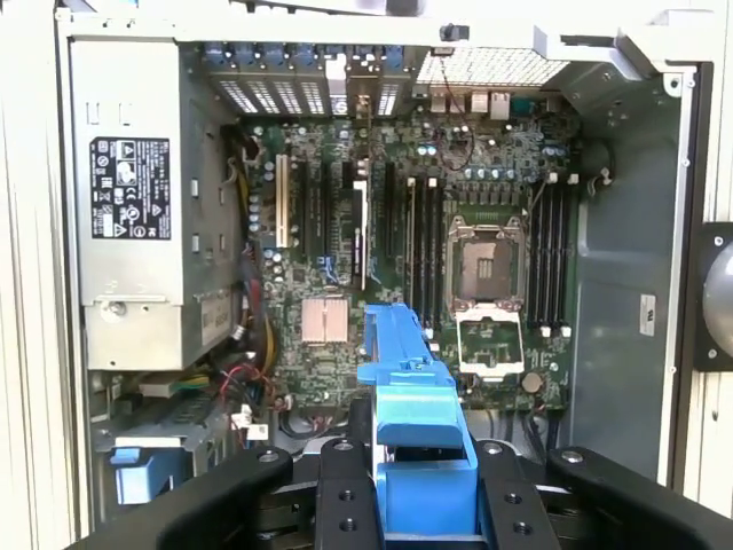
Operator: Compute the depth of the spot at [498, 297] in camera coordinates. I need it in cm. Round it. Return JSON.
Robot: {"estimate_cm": 44}
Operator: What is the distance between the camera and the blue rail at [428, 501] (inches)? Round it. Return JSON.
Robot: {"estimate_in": 4}
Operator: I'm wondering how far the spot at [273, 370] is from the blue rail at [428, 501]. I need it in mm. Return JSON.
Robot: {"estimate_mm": 367}
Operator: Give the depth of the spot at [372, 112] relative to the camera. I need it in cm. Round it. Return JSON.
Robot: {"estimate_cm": 40}
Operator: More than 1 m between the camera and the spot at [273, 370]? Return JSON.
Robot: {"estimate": false}
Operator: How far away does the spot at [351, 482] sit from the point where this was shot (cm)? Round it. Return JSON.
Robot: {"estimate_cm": 9}
